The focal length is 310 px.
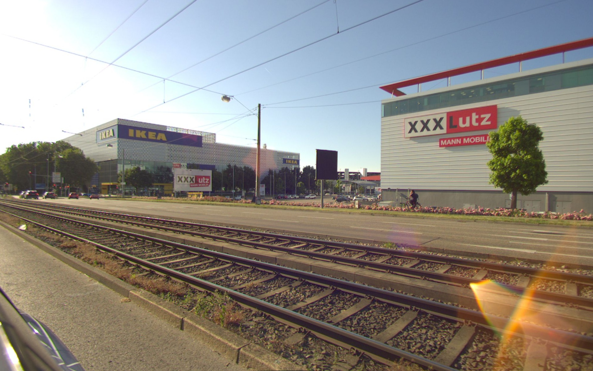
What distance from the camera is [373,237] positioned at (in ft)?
35.7

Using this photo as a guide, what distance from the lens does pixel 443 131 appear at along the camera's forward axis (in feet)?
213

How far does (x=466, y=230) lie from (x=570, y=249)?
4.57 metres

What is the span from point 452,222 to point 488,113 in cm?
5261

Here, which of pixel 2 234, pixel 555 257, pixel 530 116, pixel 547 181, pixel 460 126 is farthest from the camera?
pixel 460 126

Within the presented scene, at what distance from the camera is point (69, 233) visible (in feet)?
40.0

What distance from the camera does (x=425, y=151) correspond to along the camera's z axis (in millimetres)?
68062

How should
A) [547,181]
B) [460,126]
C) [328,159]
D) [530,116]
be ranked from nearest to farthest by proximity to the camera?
1. [547,181]
2. [328,159]
3. [530,116]
4. [460,126]

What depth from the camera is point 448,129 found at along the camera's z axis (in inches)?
2537

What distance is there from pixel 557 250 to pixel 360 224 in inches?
308

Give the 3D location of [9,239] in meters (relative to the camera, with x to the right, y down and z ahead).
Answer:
(-8.68, 1.64, 9.46)

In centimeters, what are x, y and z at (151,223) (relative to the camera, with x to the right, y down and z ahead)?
(-709, 193, 1556)

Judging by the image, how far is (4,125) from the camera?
62.6 ft

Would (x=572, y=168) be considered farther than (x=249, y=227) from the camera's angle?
Yes

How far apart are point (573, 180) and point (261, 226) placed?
61.1 metres

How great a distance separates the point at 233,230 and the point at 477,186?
62801 mm

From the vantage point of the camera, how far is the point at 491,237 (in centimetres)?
1128

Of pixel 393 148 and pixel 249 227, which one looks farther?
pixel 393 148

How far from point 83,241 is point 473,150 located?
223 feet

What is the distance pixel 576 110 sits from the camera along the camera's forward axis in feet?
168

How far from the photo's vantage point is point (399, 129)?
237ft

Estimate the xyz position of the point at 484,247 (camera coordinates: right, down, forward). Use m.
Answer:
(5.57, 1.77, 8.91)

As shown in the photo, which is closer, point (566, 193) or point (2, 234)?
point (2, 234)
